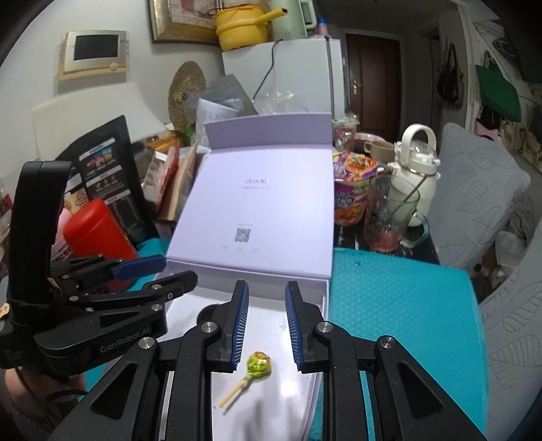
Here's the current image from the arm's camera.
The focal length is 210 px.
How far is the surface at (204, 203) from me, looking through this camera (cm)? Around 30 cm.
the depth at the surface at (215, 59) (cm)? Around 73 cm.
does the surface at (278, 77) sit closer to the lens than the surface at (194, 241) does No.
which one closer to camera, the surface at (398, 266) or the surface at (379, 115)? The surface at (398, 266).
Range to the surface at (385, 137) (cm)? Around 294 cm.
